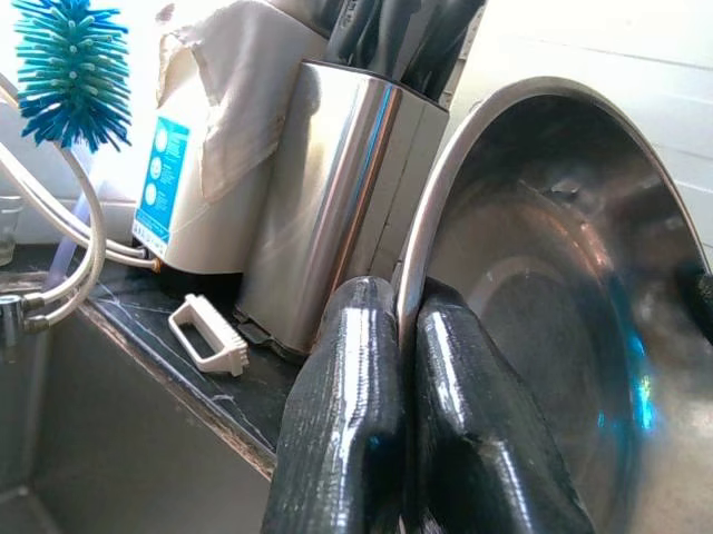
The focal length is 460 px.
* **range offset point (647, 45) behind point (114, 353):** 149 mm.
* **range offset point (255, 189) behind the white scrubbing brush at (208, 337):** 51 mm.
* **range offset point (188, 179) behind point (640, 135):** 198 mm.
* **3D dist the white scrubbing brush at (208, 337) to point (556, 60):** 500 mm.
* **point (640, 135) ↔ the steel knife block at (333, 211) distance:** 218 mm.
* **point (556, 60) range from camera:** 522 mm.
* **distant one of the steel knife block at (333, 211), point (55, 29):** The steel knife block at (333, 211).
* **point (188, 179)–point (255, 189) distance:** 54 mm.
